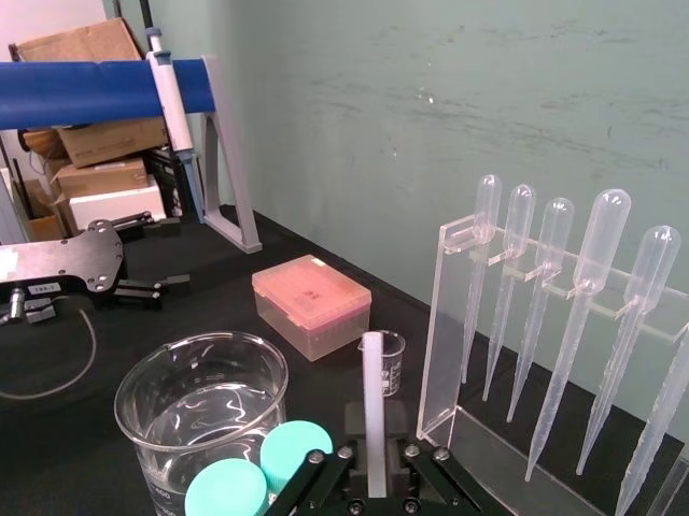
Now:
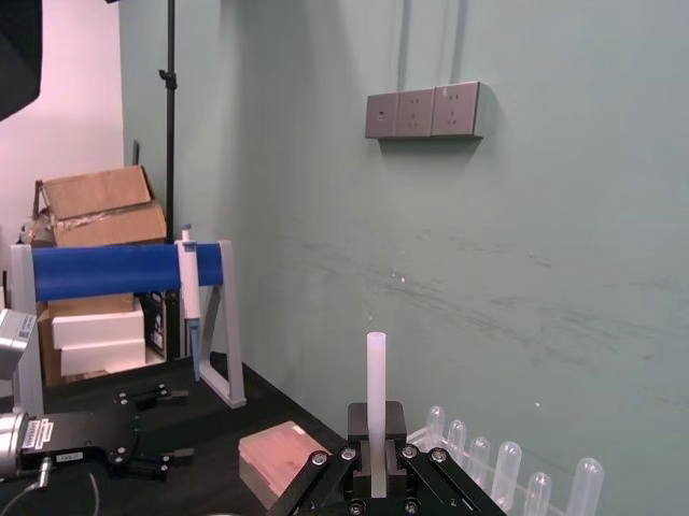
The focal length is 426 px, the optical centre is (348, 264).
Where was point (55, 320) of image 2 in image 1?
[72, 201]
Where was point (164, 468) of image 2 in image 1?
[155, 295]
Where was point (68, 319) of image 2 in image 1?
[84, 199]
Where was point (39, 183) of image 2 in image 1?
[13, 47]
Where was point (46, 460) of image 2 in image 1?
[17, 291]
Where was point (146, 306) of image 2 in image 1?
[162, 182]
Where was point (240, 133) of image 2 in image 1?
out of view
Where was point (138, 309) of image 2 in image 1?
[153, 184]
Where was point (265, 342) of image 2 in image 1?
[285, 202]
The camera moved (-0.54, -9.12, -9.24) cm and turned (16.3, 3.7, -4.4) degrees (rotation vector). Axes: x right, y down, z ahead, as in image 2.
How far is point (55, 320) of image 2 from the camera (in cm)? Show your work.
In image 1: (72, 201)
Lens distortion: small
With the camera's turn undone = (72, 201) rotated by (-16.3, -3.7, 4.4) degrees = (35, 300)
Parallax in x = 35 - 55 = -20 px
Pixels from centre = 35 - 348 = -313 px
Depth = (focal length × move right - pixels from centre × move ahead) / parallax = (426 × (-0.54) - (-313) × (-9.24)) / (-20) = (-230.04 - 2892.12) / (-20) = -3122.16 / (-20) = 156.1 cm
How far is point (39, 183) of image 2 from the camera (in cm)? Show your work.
In image 1: (13, 47)
Lens distortion: small
With the camera's turn undone = (13, 47) rotated by (-16.3, -3.7, 4.4) degrees = (17, 153)
Parallax in y = 153 - 183 = -30 px
Pixels from centre = 153 - 264 = -111 px
Depth = (focal length × move down - pixels from centre × move ahead) / parallax = (426 × (-9.12) - (-111) × (-9.24)) / (-30) = (-3885.12 - 1025.64) / (-30) = -4910.76 / (-30) = 163.7 cm
